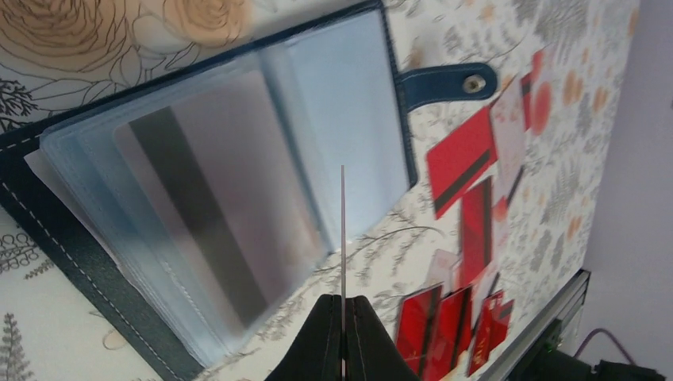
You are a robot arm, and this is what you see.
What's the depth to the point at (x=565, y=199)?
478mm

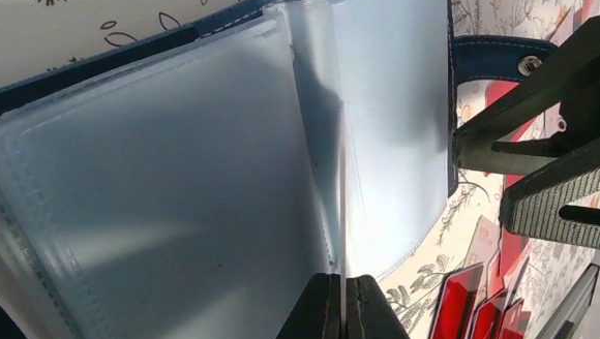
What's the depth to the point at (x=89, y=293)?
76mm

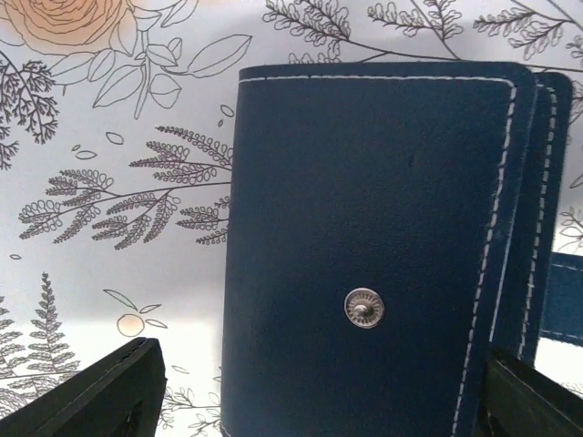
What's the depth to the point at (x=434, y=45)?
113mm

